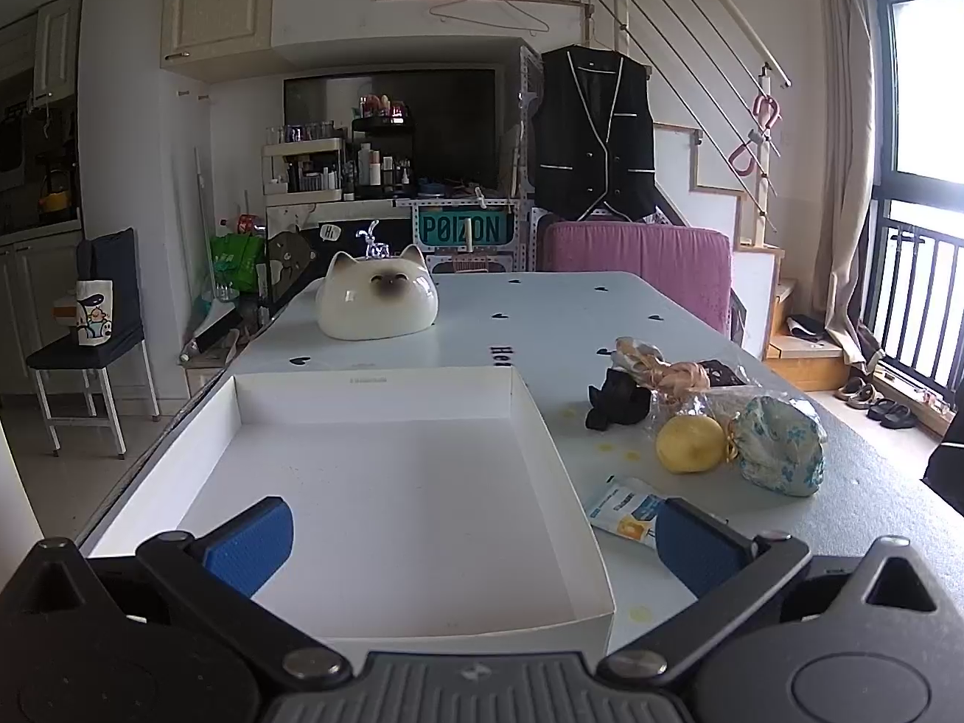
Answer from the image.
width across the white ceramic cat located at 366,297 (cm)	11
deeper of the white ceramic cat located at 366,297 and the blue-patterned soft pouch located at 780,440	white ceramic cat
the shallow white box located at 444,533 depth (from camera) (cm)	35
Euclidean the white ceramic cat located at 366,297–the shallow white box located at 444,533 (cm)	45
